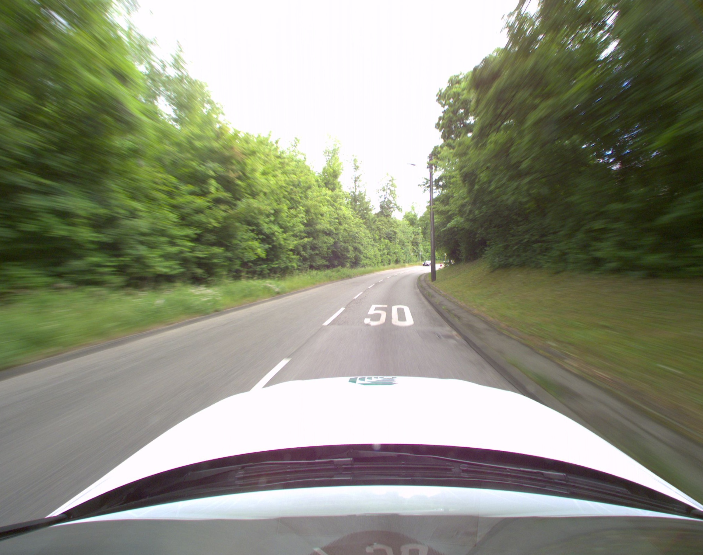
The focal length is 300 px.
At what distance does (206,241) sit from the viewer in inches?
517

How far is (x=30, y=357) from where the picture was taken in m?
4.57

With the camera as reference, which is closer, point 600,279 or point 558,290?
point 600,279

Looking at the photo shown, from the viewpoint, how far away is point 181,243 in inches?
384

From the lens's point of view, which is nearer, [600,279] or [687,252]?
[687,252]

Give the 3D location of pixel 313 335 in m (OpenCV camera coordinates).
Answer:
(-0.82, 1.28, 6.72)

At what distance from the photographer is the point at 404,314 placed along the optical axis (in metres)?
9.39

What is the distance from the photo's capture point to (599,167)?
5305 mm

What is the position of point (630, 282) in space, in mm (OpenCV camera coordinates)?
(5675, 105, 5666)

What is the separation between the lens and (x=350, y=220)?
111 ft

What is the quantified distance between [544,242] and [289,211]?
45.1 feet

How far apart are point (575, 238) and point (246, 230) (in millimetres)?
11645

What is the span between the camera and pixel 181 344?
19.5 ft

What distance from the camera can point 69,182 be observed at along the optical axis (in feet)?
24.6

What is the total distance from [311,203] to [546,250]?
14.5 m

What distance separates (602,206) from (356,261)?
36.5m

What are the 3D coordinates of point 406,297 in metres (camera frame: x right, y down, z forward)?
(2.75, 0.95, 14.50)

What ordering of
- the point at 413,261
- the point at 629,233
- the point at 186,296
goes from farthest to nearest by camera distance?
the point at 413,261 → the point at 186,296 → the point at 629,233

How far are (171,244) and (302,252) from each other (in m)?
12.5

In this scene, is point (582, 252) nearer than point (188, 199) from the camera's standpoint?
Yes

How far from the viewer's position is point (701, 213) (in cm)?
448

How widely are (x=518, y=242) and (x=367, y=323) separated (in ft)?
27.0

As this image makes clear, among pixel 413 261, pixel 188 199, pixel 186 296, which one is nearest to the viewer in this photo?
pixel 186 296
